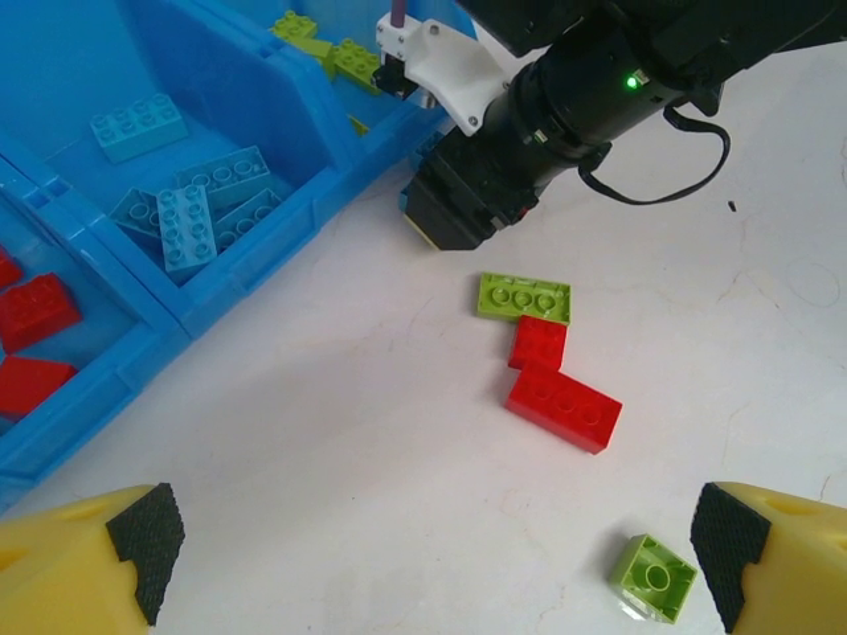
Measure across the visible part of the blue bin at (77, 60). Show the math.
Physical size: about 21.8 cm
Edges: (16, 168), (385, 168)
Size in the image = 385 - 16 = 369 px
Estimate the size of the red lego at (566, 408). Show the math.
Physical size: about 6.2 cm
Edges: (517, 383), (611, 431)
Size in the image = sqrt((611 - 517)^2 + (431 - 383)^2) = 106 px
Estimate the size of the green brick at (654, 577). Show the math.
Physical size: about 3.5 cm
Edges: (637, 608), (669, 550)
Size in the image = sqrt((669 - 637)^2 + (608 - 550)^2) = 66 px
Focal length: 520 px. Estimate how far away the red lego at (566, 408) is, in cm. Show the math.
Distance = focal length * physical size / size in the image = 520 * 6.2 / 106 = 30.4 cm
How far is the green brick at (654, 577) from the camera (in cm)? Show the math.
Distance = focal length * physical size / size in the image = 520 * 3.5 / 66 = 27.6 cm
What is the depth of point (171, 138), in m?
0.415
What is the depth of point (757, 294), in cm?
38.6
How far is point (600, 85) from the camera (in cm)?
23.1
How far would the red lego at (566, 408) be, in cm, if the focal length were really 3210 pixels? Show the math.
Distance = focal length * physical size / size in the image = 3210 * 6.2 / 106 = 187.8 cm
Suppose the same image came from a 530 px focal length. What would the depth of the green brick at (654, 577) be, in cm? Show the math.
Distance = focal length * physical size / size in the image = 530 * 3.5 / 66 = 28.1 cm
